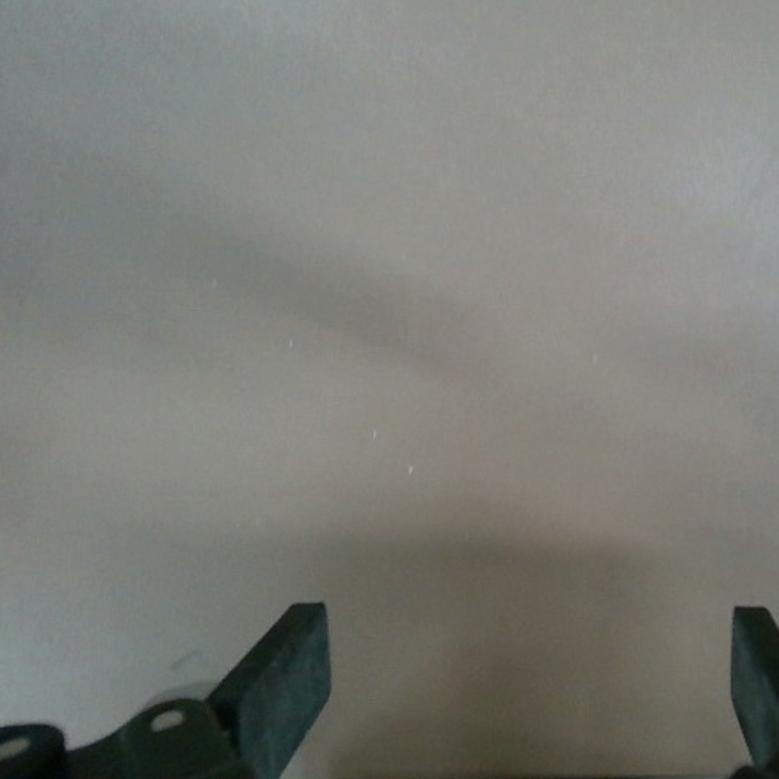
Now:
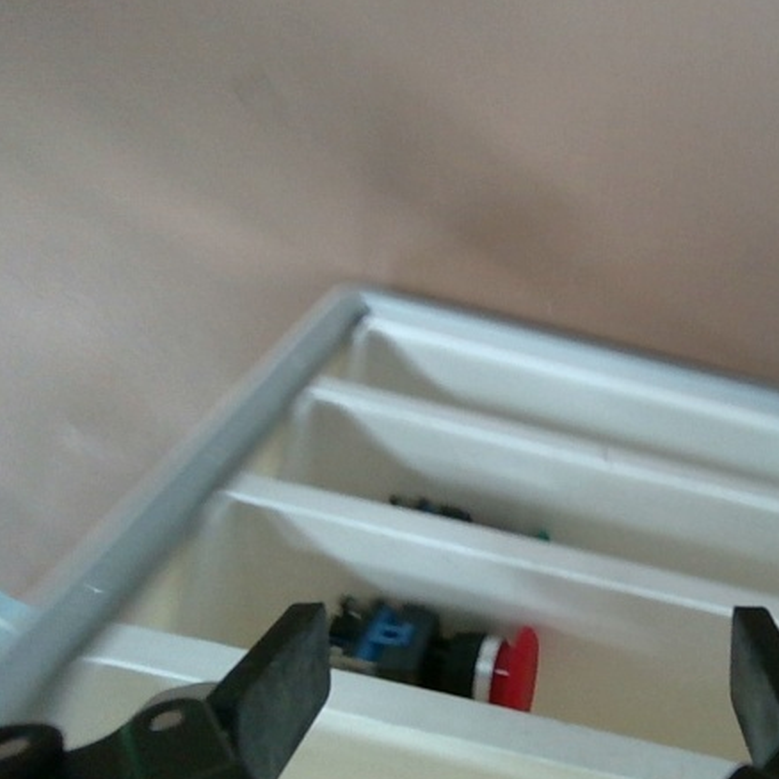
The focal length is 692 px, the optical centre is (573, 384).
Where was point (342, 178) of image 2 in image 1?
hidden
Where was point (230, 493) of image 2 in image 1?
out of view
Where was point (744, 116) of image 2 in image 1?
[599, 615]
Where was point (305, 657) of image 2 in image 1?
on the gripper
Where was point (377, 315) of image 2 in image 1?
out of view
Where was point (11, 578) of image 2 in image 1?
out of view
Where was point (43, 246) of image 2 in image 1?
out of view
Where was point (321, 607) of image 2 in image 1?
on the gripper
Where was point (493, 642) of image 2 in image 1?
out of view
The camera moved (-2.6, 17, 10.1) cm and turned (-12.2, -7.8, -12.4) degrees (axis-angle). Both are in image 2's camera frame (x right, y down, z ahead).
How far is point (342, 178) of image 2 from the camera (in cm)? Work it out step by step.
In image 1: hidden, so can't triangulate
Depth ≈ 34.3 cm
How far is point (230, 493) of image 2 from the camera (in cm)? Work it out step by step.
In image 1: out of view, so can't triangulate
Depth ≈ 23.5 cm
